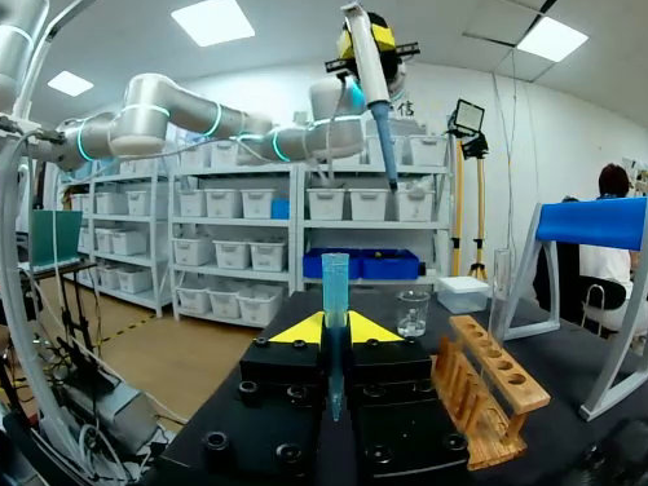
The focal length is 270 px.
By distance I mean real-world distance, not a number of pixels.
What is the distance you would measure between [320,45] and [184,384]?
296.5cm

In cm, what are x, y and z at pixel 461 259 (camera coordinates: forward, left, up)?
(234.5, -128.4, -17.5)

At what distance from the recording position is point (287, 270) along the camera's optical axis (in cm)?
219.8

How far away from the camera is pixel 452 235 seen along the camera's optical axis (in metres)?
1.88

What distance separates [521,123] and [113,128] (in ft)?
10.92

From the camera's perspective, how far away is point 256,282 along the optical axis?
2.45m

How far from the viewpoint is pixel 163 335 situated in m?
1.91

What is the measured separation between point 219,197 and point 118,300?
74.66 inches

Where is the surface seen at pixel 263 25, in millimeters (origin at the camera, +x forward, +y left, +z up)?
(1774, 566, 1868)

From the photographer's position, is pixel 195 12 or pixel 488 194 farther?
pixel 488 194

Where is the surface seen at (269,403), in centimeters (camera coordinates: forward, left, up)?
(7.1, 1.7, -4.8)

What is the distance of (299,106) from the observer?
2466 millimetres

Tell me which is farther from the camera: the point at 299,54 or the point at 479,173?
the point at 299,54

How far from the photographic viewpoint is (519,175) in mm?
2246

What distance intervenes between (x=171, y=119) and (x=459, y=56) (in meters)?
2.76

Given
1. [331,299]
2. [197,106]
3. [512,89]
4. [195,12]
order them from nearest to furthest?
[331,299] → [197,106] → [195,12] → [512,89]

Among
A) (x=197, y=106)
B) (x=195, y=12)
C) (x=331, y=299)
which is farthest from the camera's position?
(x=195, y=12)

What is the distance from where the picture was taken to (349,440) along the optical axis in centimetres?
24.2

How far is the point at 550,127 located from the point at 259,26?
10.826 feet

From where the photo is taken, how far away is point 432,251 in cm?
242.7

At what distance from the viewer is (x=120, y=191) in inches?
106.55

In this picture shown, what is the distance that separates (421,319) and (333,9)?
2.27 m

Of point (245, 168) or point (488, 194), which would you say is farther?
point (488, 194)
